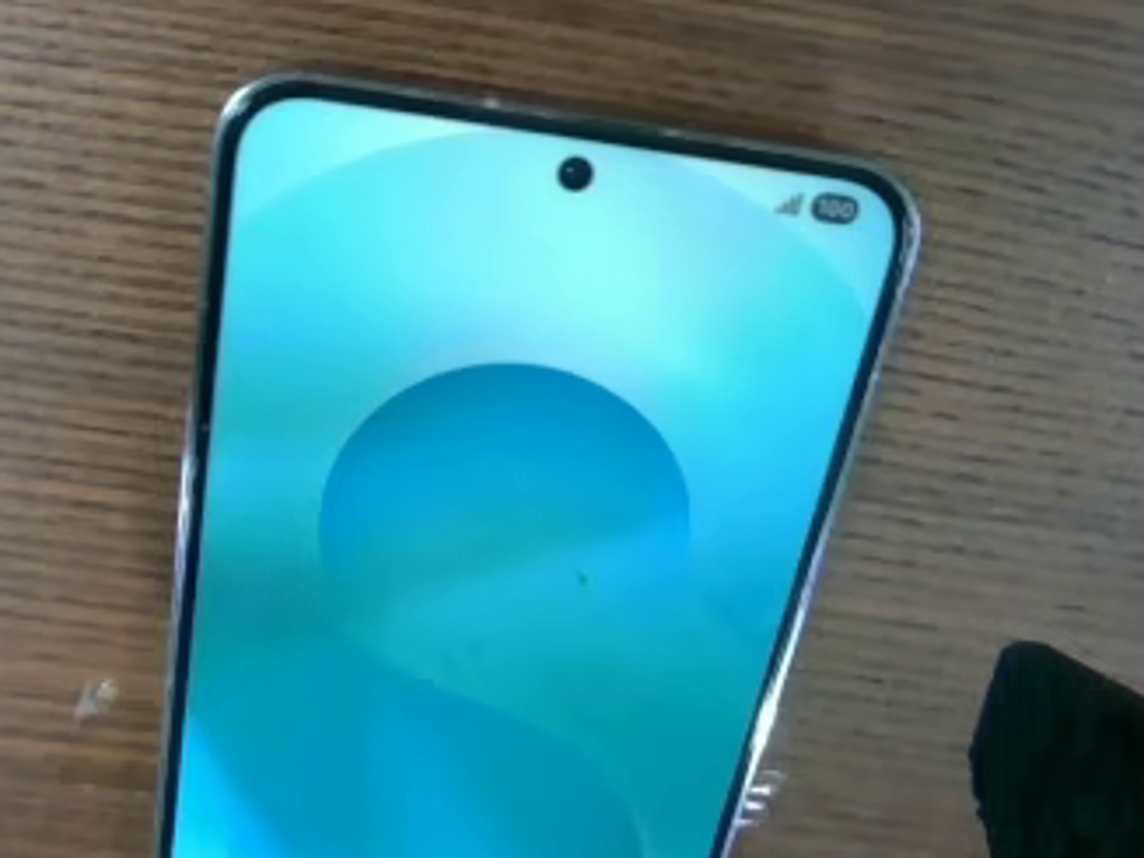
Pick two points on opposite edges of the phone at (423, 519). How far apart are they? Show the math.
True size: about 7.0 cm
Edge pixels: (182, 496), (816, 557)
Size in the image = sqrt((816 - 182)^2 + (557 - 496)^2) = 637 px
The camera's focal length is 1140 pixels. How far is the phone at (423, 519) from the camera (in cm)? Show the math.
Distance = focal length * true size / size in the image = 1140 * 7.0 / 637 = 12.5 cm
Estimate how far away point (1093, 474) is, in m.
0.133
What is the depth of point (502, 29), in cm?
11.5
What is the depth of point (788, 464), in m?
0.122
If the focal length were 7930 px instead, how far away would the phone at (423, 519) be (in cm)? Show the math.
Distance = focal length * true size / size in the image = 7930 * 7.0 / 637 = 87.1 cm
